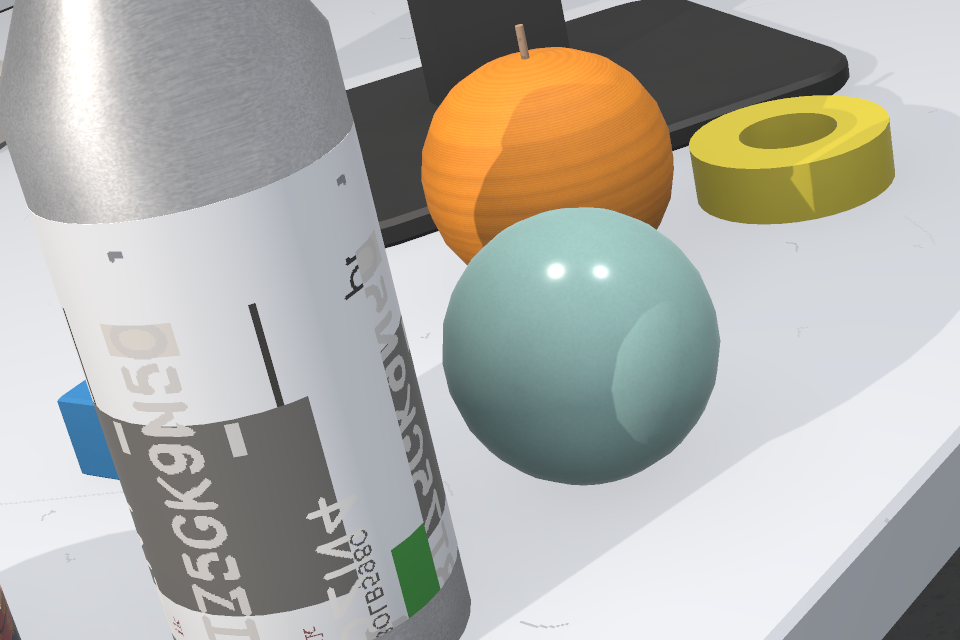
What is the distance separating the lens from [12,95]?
0.310 m

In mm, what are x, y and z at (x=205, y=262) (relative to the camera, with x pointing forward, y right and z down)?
(309, -50, -10)

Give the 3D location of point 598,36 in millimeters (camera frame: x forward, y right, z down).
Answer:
(732, 51, -122)

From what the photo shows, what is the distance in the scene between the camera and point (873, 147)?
53.3cm

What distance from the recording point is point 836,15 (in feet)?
2.373

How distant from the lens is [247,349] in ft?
1.039

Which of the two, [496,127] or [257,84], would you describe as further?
[496,127]

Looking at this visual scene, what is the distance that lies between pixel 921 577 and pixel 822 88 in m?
0.276

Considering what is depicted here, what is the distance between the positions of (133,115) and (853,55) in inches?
17.07

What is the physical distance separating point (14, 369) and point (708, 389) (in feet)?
0.852

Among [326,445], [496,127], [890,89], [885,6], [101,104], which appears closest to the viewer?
[101,104]

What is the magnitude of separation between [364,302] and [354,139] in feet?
0.104

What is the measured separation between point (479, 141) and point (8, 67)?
19.5 cm

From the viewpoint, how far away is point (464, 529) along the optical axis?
1.339 ft

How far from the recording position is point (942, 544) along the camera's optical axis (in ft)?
1.317

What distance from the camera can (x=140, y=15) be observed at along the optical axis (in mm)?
298

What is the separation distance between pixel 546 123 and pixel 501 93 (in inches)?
0.71

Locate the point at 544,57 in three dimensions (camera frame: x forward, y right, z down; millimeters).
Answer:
(502, 19, -78)

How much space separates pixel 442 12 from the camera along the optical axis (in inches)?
25.94

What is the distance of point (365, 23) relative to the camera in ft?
2.880

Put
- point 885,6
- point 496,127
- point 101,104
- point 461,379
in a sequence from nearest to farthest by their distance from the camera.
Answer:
point 101,104
point 461,379
point 496,127
point 885,6

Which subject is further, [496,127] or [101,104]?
[496,127]

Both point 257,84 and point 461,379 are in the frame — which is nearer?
point 257,84
